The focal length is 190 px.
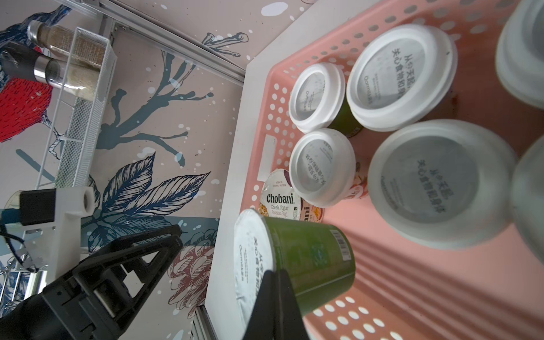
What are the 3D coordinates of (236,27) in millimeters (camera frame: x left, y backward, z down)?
(91, -496, -342)

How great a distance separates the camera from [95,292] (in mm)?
156

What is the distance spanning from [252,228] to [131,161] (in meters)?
0.542

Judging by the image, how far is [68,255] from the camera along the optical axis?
180 millimetres

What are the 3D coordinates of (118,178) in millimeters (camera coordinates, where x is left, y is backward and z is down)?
(397, -503, 20)

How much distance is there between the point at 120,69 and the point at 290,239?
0.620 meters

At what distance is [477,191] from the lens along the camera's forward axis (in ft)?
0.309

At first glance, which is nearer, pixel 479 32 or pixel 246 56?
pixel 479 32

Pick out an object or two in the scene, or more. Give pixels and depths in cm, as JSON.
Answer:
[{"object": "green cup", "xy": [310, 258], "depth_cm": 10.3}]

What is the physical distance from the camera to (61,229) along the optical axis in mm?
176

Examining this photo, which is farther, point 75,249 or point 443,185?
point 75,249

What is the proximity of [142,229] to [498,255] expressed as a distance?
66.1cm

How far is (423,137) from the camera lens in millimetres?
117

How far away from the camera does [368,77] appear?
15.7cm

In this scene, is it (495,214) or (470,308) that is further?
(470,308)

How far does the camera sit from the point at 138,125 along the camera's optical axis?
0.521 metres

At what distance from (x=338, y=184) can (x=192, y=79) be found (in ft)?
1.906

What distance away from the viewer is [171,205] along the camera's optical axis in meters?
0.572
